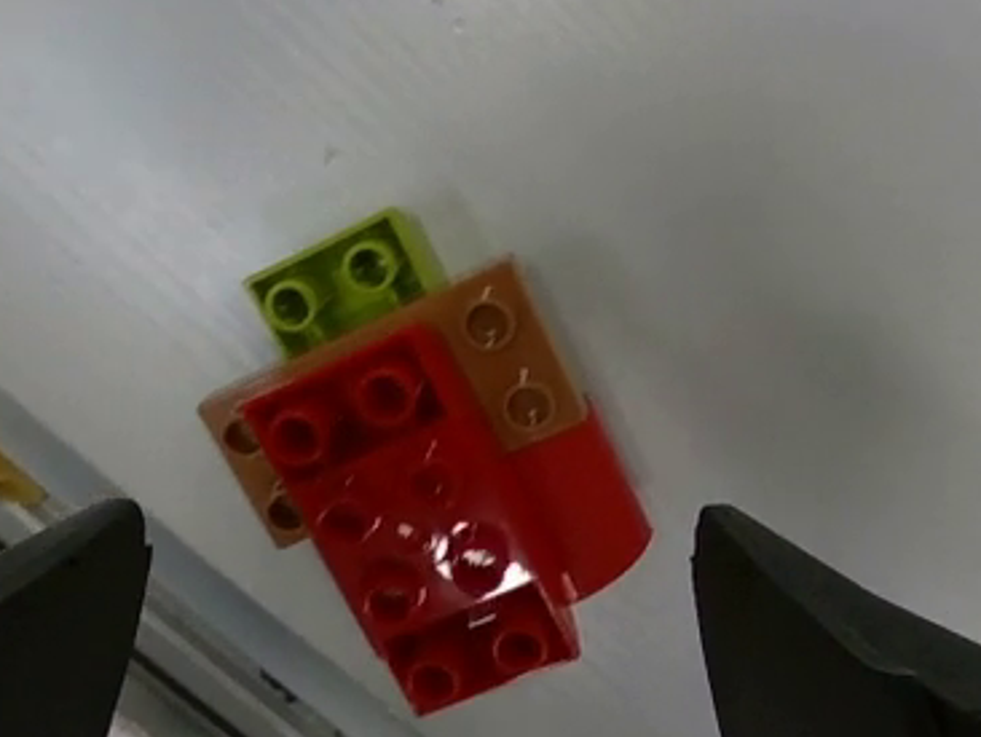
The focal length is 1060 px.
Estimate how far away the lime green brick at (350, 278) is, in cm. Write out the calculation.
Real size ≈ 3.2 cm
Edges: (267, 320), (427, 240)
Size in the image = sqrt((427 - 267)^2 + (320 - 240)^2) = 179 px
Distance = focal length * real size / size in the image = 1060 * 3.2 / 179 = 18.9 cm
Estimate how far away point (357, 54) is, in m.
0.194
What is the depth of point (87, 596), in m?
0.126
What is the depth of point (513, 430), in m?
0.181
